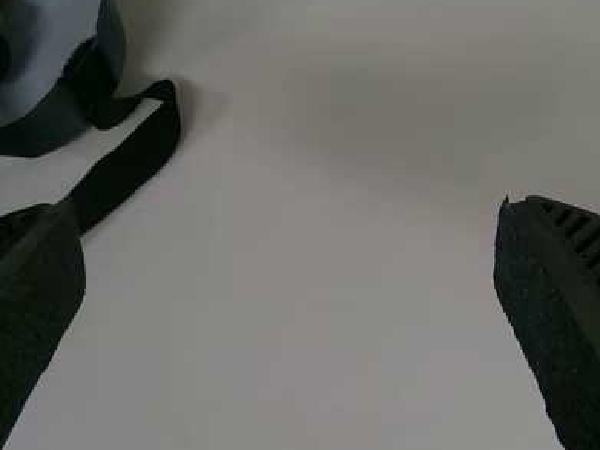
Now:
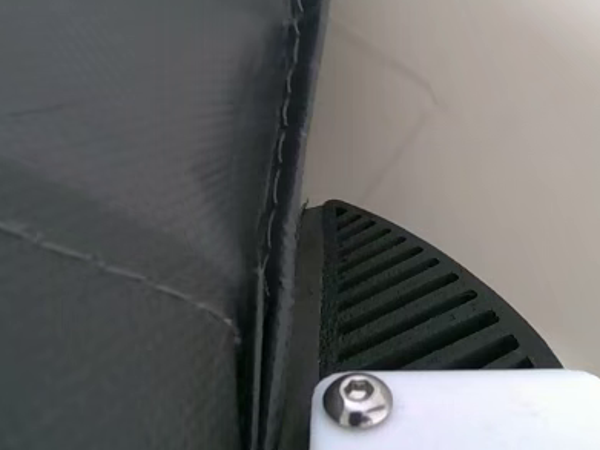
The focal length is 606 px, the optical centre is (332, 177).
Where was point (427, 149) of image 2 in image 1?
out of view
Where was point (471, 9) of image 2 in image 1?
out of view
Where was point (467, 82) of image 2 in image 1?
out of view
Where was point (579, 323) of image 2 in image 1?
out of view
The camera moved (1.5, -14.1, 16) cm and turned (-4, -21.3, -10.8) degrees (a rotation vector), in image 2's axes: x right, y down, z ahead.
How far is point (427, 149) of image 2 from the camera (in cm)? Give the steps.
In image 1: out of view, so can't triangulate
Estimated depth ≈ 15.4 cm
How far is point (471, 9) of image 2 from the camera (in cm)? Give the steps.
In image 1: out of view, so can't triangulate
Estimated depth ≈ 15.8 cm
